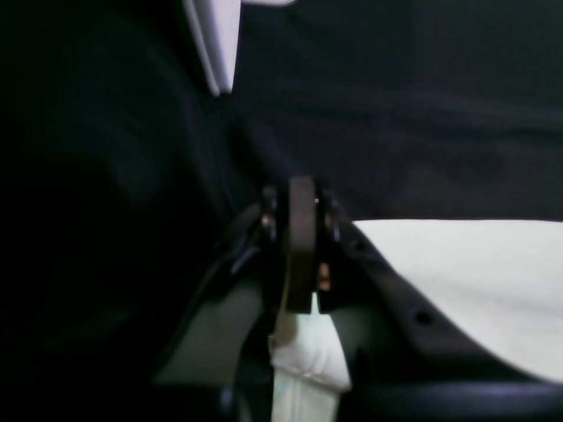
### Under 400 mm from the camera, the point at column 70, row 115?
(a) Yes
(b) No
(a) Yes

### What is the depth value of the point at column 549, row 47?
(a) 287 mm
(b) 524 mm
(a) 287 mm

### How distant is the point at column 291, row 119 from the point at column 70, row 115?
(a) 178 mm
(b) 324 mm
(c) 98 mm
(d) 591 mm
(a) 178 mm

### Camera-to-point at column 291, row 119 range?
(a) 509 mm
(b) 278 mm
(b) 278 mm

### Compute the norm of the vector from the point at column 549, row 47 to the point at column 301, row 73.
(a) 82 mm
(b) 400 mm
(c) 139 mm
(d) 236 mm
(d) 236 mm

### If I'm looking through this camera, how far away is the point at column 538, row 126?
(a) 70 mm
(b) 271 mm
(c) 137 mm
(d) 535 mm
(b) 271 mm

